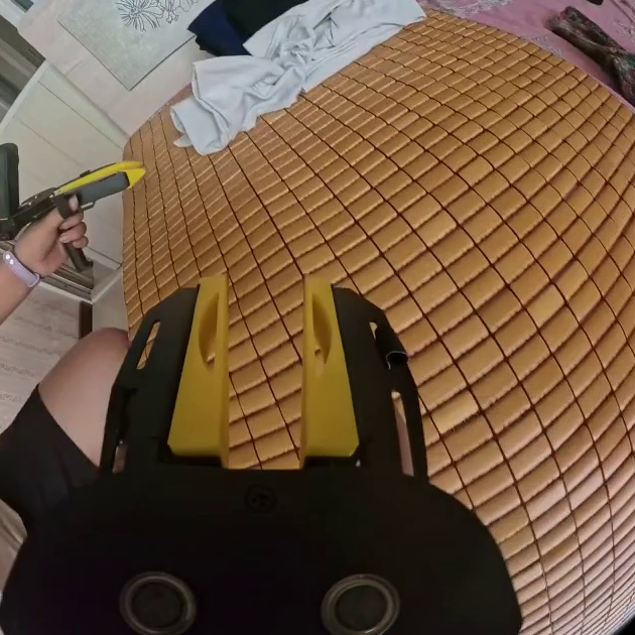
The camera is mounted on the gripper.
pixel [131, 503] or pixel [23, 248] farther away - pixel [23, 248]
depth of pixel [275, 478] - 5.2 cm
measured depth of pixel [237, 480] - 5.0 cm
